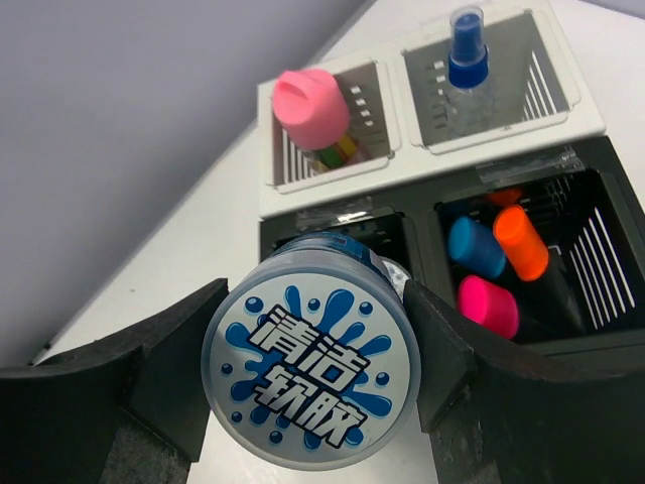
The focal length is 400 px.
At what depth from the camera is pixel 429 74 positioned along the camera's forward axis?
0.25 metres

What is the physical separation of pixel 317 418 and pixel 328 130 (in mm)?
174

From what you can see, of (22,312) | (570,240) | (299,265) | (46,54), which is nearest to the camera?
(299,265)

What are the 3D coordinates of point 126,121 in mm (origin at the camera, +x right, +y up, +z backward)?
(-205, 118, -393)

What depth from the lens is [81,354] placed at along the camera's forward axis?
7.9 cm

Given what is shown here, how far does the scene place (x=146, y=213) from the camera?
463 mm

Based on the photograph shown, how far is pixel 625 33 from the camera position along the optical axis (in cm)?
34.0

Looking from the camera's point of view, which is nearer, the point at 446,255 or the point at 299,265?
the point at 299,265

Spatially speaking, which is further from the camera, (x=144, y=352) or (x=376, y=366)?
(x=376, y=366)

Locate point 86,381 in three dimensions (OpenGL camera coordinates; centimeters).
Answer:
(-3.9, -2.3, -6.2)

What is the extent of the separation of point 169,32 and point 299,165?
0.22m

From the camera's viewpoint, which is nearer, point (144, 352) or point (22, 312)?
point (144, 352)

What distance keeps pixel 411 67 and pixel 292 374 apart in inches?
8.40

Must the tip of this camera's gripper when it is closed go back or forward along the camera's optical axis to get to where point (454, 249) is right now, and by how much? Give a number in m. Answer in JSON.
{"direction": "forward", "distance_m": 0.060}

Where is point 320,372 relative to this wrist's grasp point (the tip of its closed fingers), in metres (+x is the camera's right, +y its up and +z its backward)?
(0.003, -0.018, 0.041)

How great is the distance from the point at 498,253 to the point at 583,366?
0.07 meters

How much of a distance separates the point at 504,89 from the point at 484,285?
0.524 feet

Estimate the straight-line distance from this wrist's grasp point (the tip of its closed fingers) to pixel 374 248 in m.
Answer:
0.10

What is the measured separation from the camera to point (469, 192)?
0.657 feet

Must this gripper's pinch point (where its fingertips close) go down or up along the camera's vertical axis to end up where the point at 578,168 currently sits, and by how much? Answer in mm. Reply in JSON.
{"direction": "up", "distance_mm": 52}

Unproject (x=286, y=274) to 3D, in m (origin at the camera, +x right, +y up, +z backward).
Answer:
(-0.012, -0.010, -0.106)

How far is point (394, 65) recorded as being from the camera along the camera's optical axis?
0.24 m

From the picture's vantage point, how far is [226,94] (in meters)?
0.45

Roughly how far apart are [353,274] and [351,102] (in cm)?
20.1

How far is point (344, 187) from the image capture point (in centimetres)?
22.5

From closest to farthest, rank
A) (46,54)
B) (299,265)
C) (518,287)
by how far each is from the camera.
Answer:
1. (299,265)
2. (518,287)
3. (46,54)

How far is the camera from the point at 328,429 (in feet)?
0.36
